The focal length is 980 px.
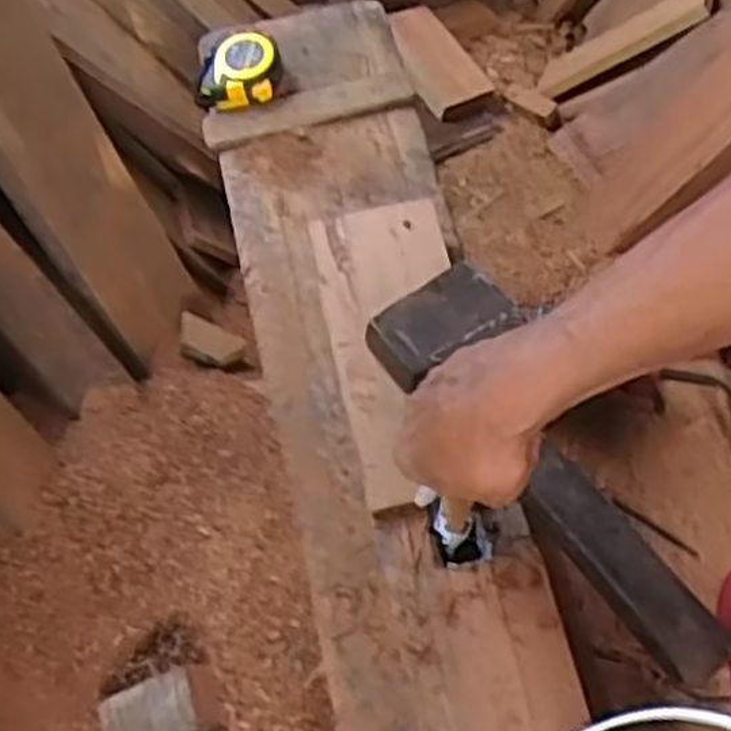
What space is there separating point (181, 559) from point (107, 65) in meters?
0.607

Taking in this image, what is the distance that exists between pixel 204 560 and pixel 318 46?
1.626 ft

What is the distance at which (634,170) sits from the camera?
53.42 inches

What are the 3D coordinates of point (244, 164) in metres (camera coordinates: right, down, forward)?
(-0.105, -0.174, 0.846)

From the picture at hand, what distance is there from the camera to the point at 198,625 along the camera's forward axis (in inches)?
36.24

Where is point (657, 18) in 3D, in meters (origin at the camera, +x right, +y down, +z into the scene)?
(0.434, -0.516, 1.438)

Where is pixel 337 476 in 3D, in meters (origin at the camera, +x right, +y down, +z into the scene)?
(-0.021, 0.083, 0.733)

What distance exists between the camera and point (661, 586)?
0.609 metres

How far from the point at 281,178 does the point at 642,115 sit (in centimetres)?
75.0

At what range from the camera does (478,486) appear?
0.523m

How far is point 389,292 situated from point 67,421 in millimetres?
486

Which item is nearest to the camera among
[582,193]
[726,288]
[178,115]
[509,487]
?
[726,288]

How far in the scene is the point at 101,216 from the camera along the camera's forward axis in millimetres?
1098

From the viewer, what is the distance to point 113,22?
1194 millimetres

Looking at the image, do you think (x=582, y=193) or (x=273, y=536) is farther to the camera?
(x=582, y=193)

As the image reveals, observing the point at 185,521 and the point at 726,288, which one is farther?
the point at 185,521

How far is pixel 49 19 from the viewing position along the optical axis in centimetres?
112.4

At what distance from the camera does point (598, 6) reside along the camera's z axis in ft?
5.142

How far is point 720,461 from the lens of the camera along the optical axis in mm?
1266

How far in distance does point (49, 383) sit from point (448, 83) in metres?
0.742

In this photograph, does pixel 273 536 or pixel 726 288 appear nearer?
pixel 726 288

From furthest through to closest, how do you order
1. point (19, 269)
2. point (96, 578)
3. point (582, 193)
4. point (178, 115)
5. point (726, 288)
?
1. point (582, 193)
2. point (178, 115)
3. point (19, 269)
4. point (96, 578)
5. point (726, 288)

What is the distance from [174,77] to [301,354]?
0.641 meters
